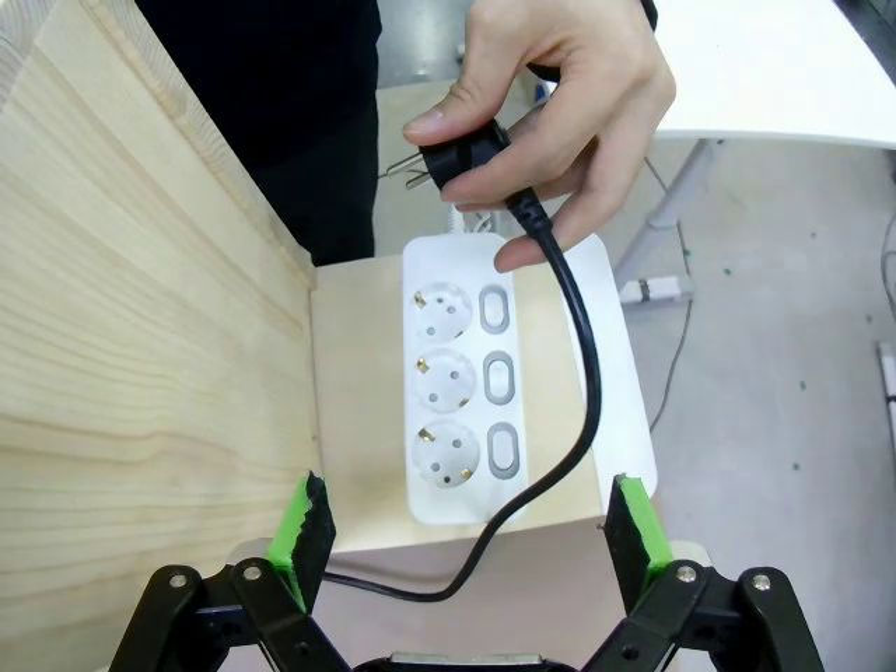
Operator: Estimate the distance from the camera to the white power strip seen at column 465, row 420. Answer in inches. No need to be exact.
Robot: About 11 in.
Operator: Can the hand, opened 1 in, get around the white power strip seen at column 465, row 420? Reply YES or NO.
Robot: NO.
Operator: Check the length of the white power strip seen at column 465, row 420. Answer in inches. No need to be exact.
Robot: About 7 in.
